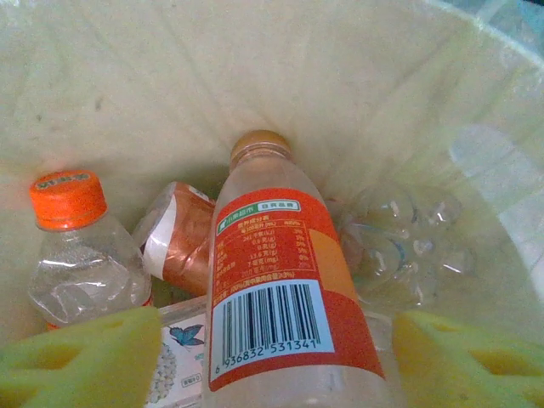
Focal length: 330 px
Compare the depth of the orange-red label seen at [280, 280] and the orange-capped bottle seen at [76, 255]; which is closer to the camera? The orange-red label
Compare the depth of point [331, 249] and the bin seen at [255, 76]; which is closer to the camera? Point [331, 249]
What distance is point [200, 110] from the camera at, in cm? ~17.4 cm
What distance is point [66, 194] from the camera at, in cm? ~15.0 cm
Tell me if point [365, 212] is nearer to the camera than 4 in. No
